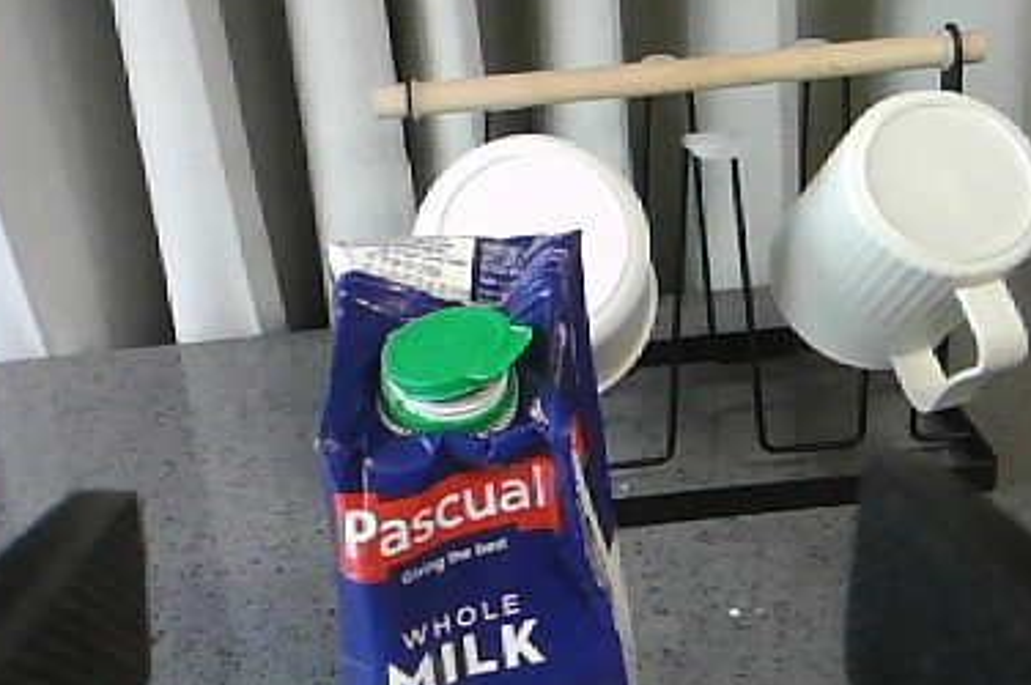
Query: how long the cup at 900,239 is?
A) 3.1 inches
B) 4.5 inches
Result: B) 4.5 inches
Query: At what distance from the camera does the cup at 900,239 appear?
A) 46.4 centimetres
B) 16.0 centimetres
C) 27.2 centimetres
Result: A) 46.4 centimetres
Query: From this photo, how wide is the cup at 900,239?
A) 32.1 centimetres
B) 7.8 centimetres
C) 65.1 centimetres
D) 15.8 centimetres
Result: B) 7.8 centimetres
